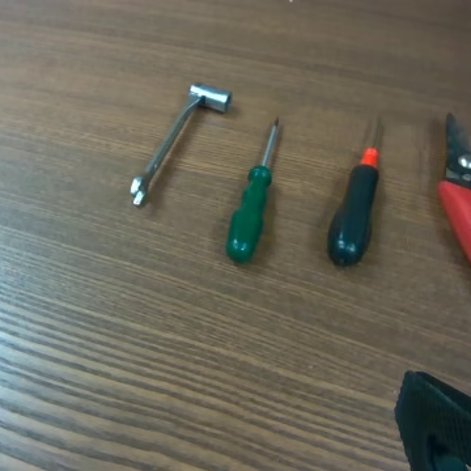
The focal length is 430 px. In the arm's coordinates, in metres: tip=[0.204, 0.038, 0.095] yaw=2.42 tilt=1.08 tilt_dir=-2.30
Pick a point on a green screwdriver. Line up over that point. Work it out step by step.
Green screwdriver: pixel (249, 216)
Going straight down, the gripper lands at: (185, 468)
Error right in the image ≈ 0.034 m
Error up in the image ≈ 0.127 m
Image right, in the arm's axes = (cos(yaw), sin(yaw)) = (cos(2.42), sin(2.42)) = (-0.751, 0.661)
Image up, in the arm's axes = (-sin(yaw), cos(yaw)) = (-0.661, -0.751)
Move = error right · image right + error up · image up = 0.034 · (-0.751, 0.661) + 0.127 · (-0.661, -0.751) = (-0.109, -0.073) m
New position = tip + move = (0.204, 0.038) + (-0.109, -0.073) = (0.095, -0.035) m
Length of the move = √((-0.109)² + (-0.073)²) = 0.131 m
Already lined up (within 0.02 m)? 0.131 ≥ 0.02, so no
